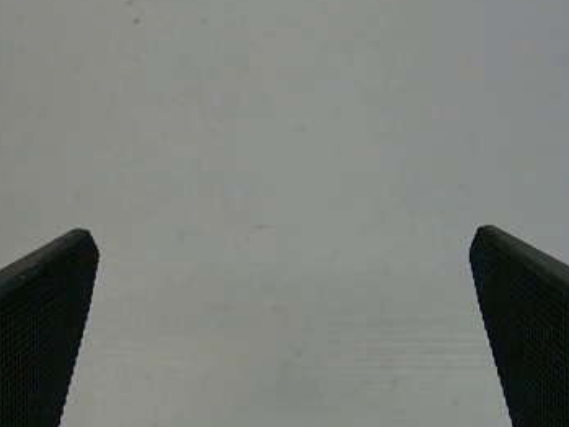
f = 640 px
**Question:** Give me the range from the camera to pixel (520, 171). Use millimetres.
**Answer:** 462 mm

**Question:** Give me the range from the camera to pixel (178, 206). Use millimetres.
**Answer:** 507 mm

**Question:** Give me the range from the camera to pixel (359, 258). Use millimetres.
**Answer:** 460 mm

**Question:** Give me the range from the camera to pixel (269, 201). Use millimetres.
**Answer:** 493 mm

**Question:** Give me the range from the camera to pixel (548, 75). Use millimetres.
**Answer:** 488 mm

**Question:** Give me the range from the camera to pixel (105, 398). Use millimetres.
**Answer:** 457 mm

